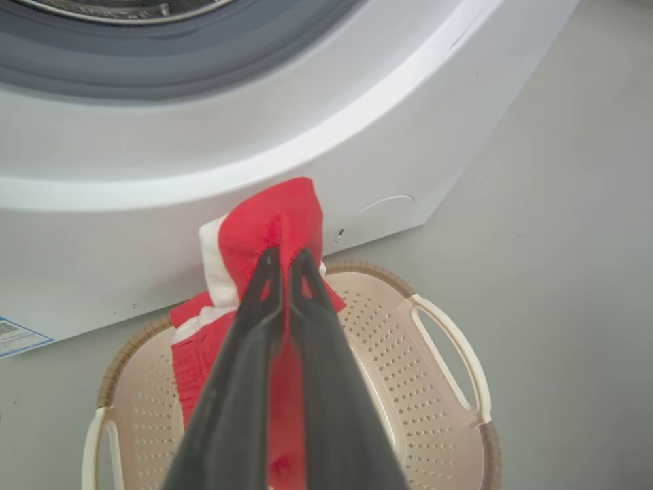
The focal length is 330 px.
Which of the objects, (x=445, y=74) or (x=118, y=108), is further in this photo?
(x=445, y=74)

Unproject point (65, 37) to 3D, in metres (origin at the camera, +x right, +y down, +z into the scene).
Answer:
(-0.156, -0.125, 0.178)

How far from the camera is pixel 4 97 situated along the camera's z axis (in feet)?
0.534

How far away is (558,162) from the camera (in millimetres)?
688

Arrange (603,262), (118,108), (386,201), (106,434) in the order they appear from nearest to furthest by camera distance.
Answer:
(118,108) → (106,434) → (386,201) → (603,262)

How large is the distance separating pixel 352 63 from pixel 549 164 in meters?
0.601

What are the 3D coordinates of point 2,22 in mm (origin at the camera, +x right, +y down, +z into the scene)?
(-173, -120, 152)

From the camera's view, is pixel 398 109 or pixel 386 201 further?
pixel 386 201

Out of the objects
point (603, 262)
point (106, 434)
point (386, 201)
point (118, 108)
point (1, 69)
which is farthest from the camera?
point (603, 262)

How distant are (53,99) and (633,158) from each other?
3.148ft

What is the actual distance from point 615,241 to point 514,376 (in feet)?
1.087

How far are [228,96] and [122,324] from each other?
356 millimetres

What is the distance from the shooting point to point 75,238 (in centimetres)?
24.8

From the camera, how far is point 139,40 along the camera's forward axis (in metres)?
0.209

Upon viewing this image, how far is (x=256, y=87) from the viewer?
0.229m

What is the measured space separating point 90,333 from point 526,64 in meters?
0.574

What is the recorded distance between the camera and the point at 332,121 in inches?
11.07

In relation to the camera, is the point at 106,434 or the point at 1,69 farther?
the point at 106,434

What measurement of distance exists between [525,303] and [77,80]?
1.942ft

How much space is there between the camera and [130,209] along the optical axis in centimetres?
24.7

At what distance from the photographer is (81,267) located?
28.1cm

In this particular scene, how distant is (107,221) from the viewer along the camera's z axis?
0.812ft

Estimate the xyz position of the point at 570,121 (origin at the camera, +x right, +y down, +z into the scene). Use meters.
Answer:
(0.528, -0.269, 0.757)
